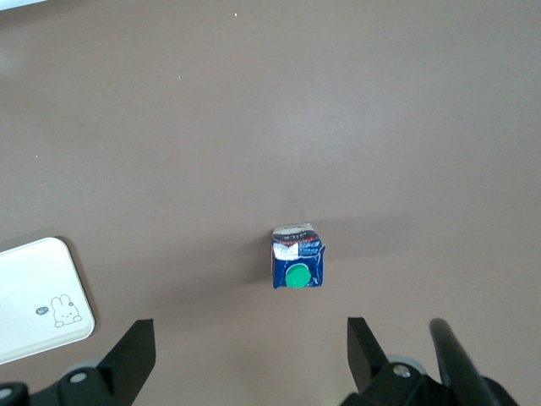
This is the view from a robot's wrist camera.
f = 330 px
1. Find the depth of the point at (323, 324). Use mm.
Around 651 mm.
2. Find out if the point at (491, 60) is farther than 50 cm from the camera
yep
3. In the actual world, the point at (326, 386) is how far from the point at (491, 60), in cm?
The distance is about 70 cm.
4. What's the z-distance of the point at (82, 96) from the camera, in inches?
Depth: 25 in.
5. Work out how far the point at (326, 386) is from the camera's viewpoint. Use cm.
Maybe 66 cm.
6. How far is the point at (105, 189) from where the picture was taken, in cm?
Roughly 64 cm.
